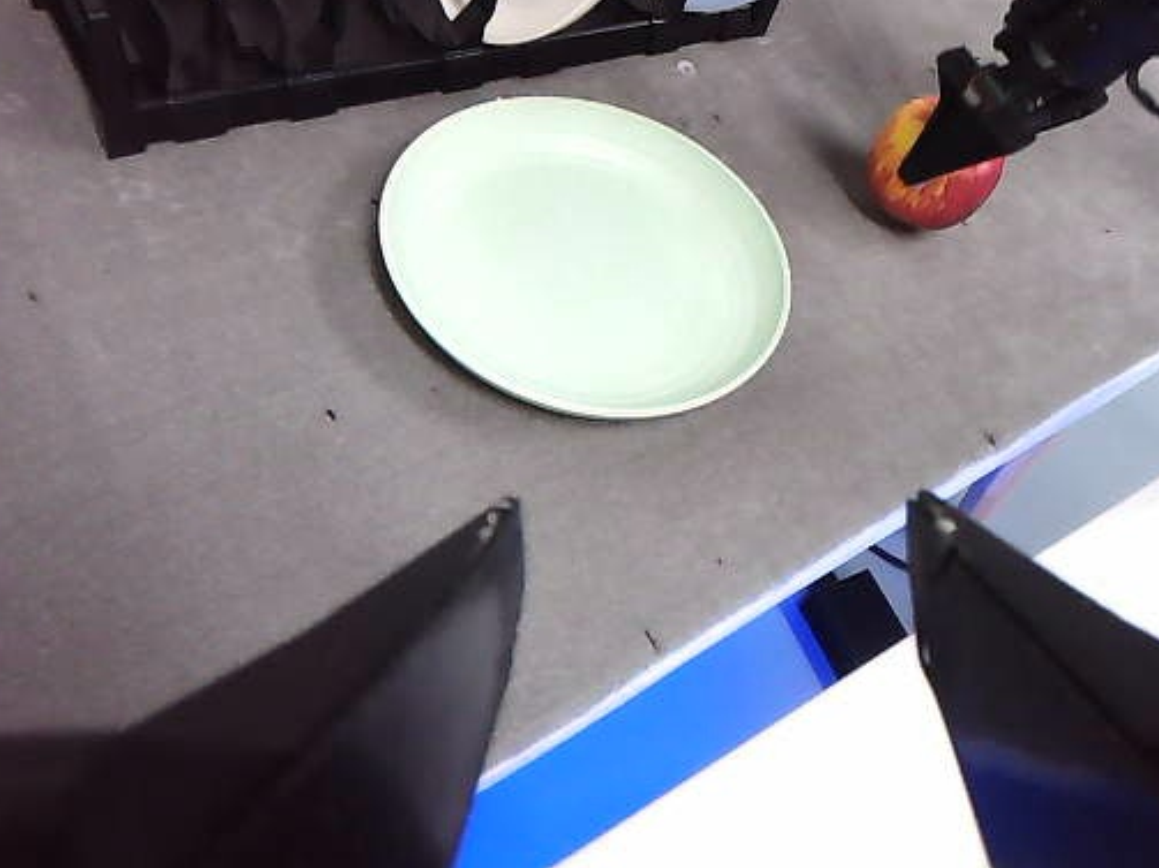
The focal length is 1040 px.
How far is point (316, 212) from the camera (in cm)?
48.7
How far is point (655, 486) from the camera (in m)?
0.457
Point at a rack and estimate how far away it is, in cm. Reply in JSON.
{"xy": [222, 31], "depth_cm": 47.4}
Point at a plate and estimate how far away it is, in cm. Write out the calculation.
Location: (574, 249)
Edges: (383, 191), (783, 325)
Size in pixels = sqrt((783 - 383)^2 + (325 - 191)^2) = 422 px
True size ≈ 19.7 cm
Depth = focal length * true size / size in pixels = 1040 * 19.7 / 422 = 48.5 cm
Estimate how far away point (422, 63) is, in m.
0.543
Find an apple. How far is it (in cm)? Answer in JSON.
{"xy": [934, 203], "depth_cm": 59.4}
